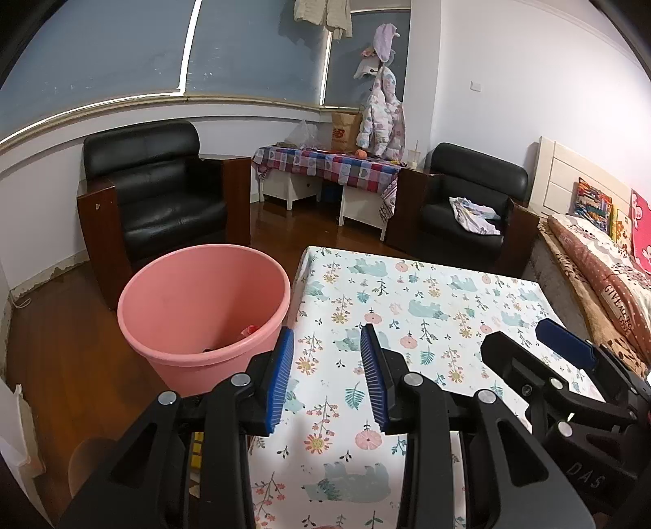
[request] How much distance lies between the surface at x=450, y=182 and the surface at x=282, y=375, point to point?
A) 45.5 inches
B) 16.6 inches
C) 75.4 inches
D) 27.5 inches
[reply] C
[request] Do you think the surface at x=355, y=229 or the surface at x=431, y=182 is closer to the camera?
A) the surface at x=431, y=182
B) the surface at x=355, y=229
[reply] A
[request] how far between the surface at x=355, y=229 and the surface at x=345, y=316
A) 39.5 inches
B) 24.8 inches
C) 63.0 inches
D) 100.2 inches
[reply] C
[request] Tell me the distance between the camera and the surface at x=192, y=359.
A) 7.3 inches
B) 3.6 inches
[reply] A
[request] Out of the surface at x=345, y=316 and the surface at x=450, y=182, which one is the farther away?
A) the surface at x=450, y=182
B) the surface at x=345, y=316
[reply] A
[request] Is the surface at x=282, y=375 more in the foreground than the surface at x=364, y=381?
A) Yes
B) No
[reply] A
